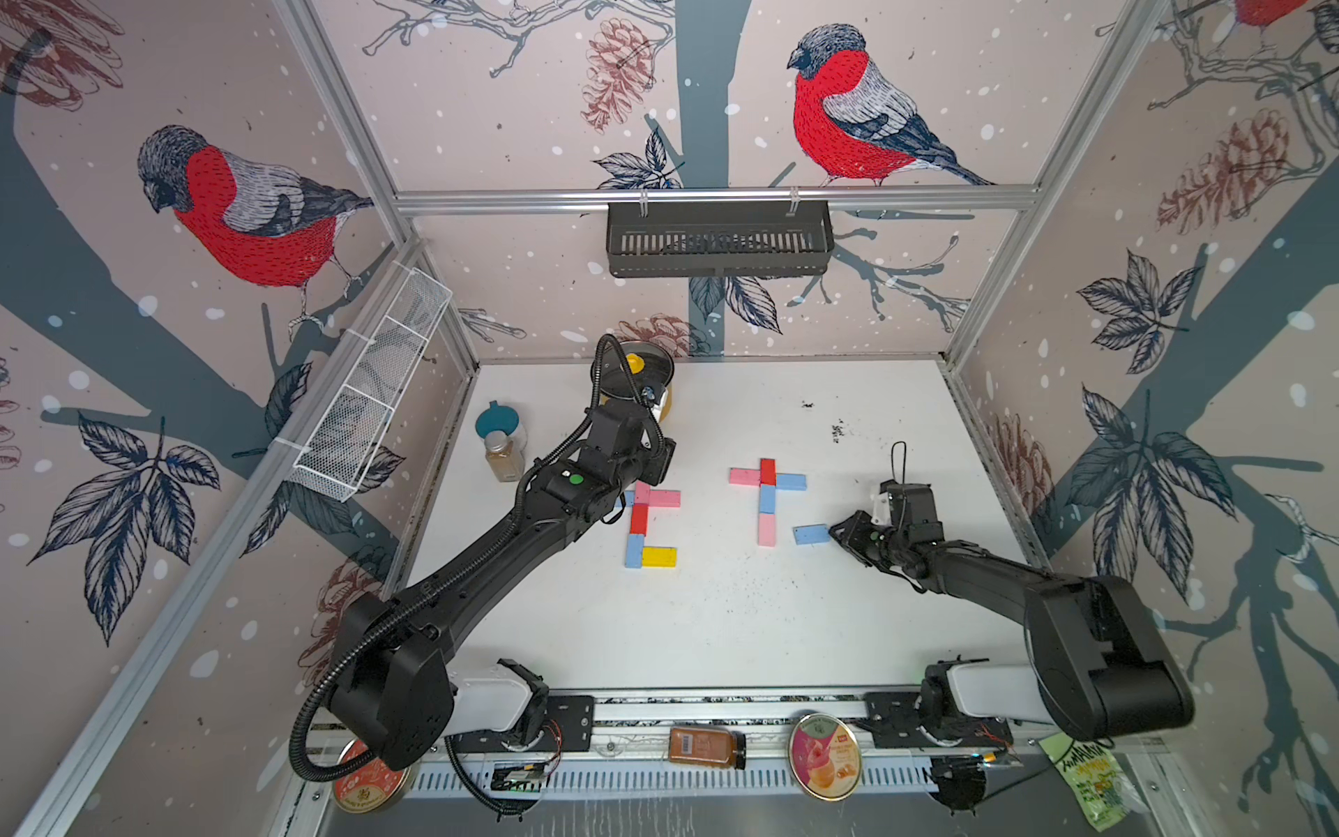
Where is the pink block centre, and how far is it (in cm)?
(658, 496), 98.0 cm
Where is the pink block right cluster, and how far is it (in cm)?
(737, 476), 101.5 cm
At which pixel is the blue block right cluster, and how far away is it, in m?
(798, 483), 1.000 m
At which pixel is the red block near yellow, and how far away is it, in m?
(768, 473), 1.019 m
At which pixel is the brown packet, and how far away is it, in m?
(705, 746), 0.692 m
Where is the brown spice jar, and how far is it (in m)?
(505, 453), 0.963 m
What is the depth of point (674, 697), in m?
0.780
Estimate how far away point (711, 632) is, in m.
0.845
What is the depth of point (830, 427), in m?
1.110
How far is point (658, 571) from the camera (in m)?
0.902
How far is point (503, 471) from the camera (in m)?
0.993
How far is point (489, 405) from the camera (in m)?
1.053
